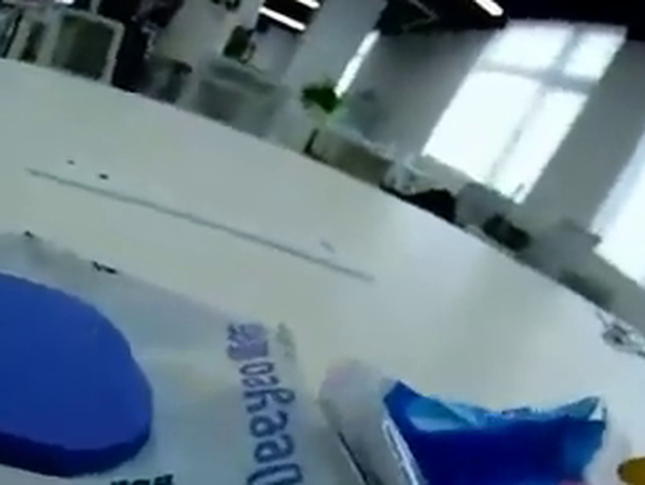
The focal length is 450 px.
Depth check: which is nearer the camera, the point at column 277, row 283 or the smaller blue pack seen at column 504, row 473?
smaller blue pack seen at column 504, row 473

I'd like the distance from the camera to the point at column 186, row 24. I need it in cm. Just the number.
209.3

Straight-line distance, the smaller blue pack seen at column 504, row 473 to the point at column 176, row 435? I need it in cm. Just the number.
11.2

